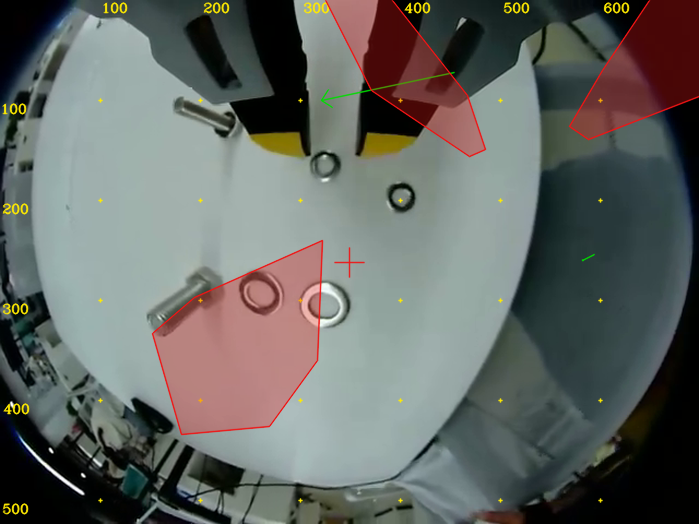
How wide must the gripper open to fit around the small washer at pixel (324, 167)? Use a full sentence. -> The width across the small washer at pixel (324, 167) works out to 19mm.
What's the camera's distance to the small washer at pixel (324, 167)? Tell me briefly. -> The depth of the small washer at pixel (324, 167) is 139mm.
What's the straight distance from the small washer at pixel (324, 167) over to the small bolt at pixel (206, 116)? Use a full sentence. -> The straight-line distance between the small washer at pixel (324, 167) and the small bolt at pixel (206, 116) is 82mm.
